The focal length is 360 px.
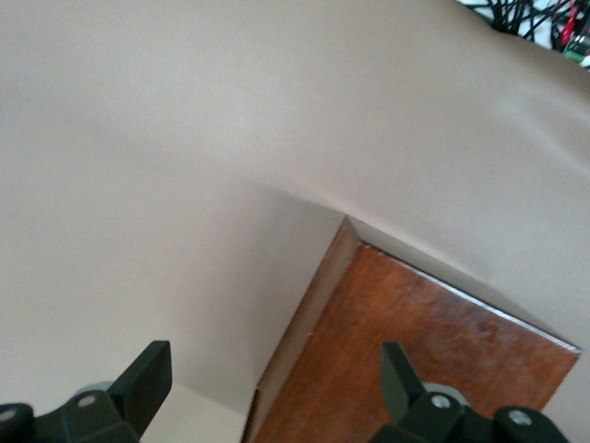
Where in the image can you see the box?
(416, 361)

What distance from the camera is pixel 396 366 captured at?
0.411 ft

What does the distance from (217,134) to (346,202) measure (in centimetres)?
23.1

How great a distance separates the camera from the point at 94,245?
60.6 cm

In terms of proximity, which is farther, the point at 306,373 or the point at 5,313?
the point at 5,313

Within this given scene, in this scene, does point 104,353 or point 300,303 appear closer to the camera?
point 300,303

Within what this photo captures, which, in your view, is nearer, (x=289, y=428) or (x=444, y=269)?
(x=289, y=428)

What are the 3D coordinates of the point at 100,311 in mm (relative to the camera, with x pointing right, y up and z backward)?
(-347, -151, -622)

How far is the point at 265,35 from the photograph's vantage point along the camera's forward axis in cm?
53.8

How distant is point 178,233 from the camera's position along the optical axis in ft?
1.945

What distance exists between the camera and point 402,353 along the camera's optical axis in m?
0.166

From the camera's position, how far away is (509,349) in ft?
1.213

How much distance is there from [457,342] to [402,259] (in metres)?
0.106

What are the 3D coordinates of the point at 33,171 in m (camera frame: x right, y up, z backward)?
(-0.442, 0.091, -0.593)

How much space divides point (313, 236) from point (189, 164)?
232 mm

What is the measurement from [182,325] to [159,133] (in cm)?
32.4

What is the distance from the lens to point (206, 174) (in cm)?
57.6

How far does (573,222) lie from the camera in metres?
0.550
